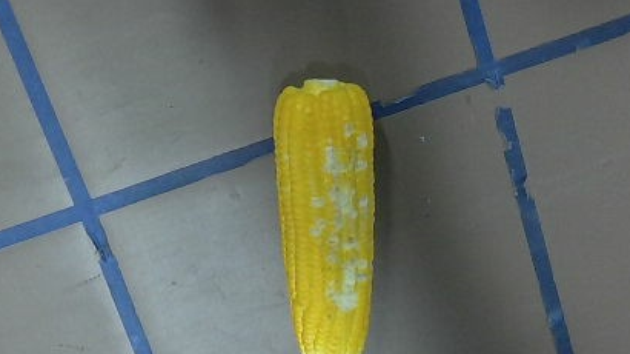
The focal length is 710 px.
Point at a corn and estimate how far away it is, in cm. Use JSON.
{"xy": [321, 122], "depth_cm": 35.1}
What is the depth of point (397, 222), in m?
0.413
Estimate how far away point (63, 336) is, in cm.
41.9
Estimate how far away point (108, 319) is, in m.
0.418
